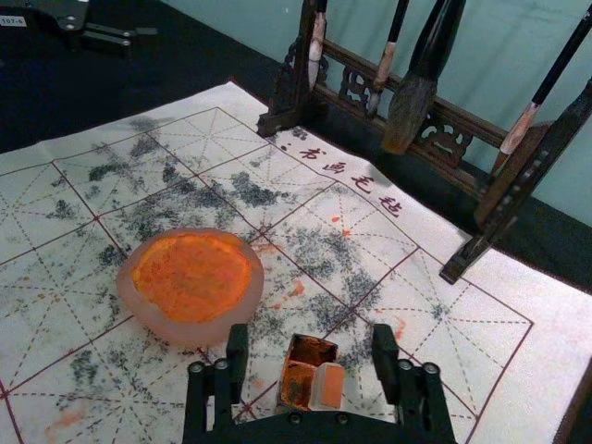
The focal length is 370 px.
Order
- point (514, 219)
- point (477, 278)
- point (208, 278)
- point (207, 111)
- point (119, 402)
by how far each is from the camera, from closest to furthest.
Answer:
point (119, 402) → point (208, 278) → point (477, 278) → point (514, 219) → point (207, 111)

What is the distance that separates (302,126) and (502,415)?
339mm

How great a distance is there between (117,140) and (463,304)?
0.37m

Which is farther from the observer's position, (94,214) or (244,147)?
(244,147)

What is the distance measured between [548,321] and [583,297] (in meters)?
0.04

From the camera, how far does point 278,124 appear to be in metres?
0.42

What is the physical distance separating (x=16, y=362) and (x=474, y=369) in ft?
0.96

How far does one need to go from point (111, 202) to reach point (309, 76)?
0.745ft

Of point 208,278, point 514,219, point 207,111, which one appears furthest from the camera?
point 207,111

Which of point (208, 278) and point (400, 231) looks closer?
point (208, 278)

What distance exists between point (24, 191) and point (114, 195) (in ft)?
0.25

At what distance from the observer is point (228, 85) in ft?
1.60

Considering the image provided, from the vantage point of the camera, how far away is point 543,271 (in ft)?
0.98

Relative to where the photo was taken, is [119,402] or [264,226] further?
[264,226]

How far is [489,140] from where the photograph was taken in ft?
0.88

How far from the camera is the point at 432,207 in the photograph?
0.35 meters

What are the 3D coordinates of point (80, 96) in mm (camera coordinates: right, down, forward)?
(-258, -152, 438)

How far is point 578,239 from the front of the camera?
0.34 metres

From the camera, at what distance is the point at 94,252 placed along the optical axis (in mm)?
283

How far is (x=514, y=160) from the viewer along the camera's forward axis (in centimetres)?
25.9

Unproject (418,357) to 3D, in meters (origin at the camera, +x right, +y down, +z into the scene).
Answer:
(0.083, 0.090, 0.242)

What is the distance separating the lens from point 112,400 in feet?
0.69

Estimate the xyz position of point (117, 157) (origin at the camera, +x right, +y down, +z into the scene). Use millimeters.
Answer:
(-179, -65, 366)
